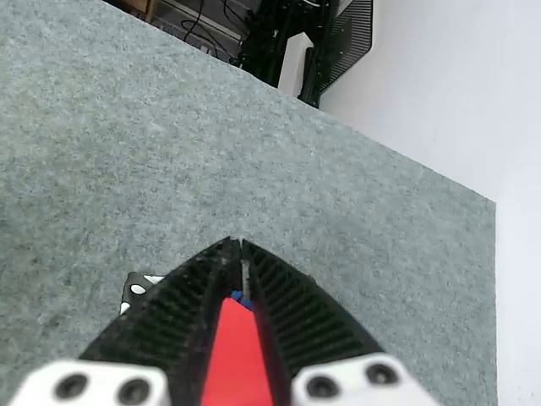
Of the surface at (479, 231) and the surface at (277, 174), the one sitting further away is the surface at (479, 231).
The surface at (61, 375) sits 74 millimeters from the camera.
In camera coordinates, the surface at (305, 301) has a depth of 102 millimeters.
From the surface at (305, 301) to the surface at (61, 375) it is 58 millimeters.
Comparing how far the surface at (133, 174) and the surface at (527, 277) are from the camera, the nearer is the surface at (133, 174).
